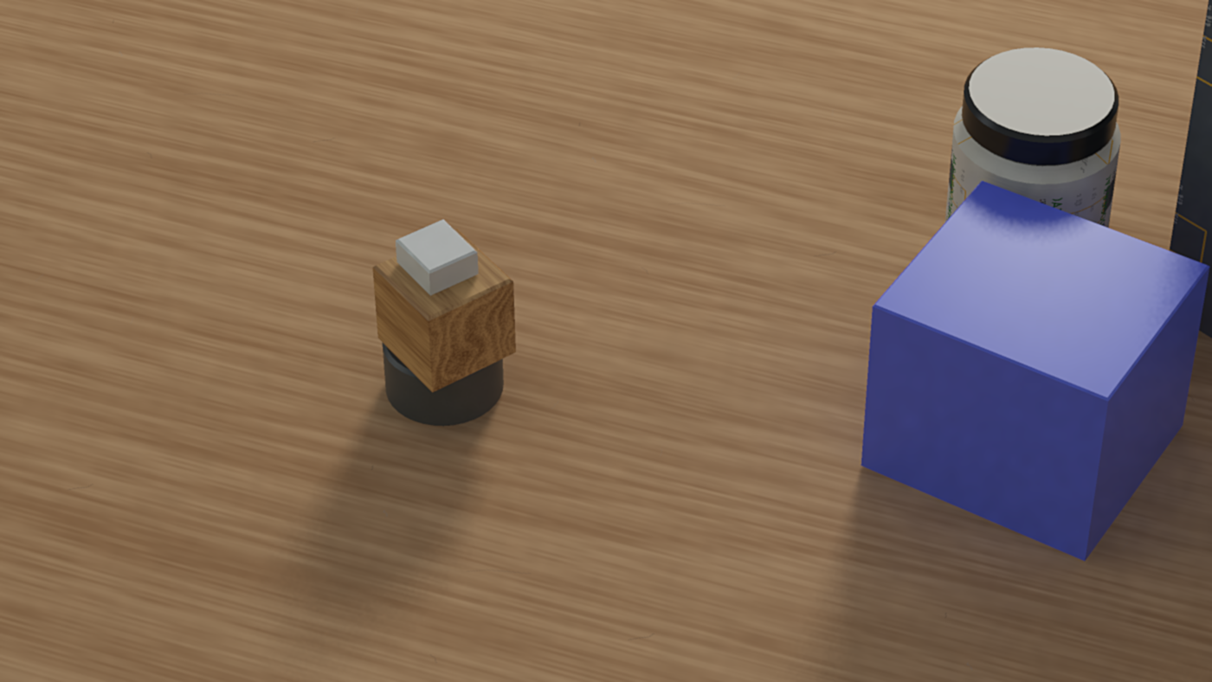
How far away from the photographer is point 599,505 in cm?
112.8

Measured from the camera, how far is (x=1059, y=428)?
1071 mm

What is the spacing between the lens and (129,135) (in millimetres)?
1298

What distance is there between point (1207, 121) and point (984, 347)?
5.69 inches

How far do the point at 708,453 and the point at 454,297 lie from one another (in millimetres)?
117

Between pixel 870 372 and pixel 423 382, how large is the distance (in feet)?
0.558

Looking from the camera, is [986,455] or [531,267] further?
[531,267]

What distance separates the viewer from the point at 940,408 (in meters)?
1.099

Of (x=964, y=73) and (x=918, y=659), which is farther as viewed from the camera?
(x=964, y=73)

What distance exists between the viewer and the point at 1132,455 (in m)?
1.108

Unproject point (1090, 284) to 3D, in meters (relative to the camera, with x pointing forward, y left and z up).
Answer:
(1.095, -0.178, 0.021)

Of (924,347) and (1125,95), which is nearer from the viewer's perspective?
(924,347)

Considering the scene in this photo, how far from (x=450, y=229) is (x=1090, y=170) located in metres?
0.245

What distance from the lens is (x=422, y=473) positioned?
1141 millimetres

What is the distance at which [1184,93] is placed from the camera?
1316 mm

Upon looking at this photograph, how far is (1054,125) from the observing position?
113.1 cm

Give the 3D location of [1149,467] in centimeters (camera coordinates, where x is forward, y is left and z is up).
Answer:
(113.6, -20.7, -4.8)
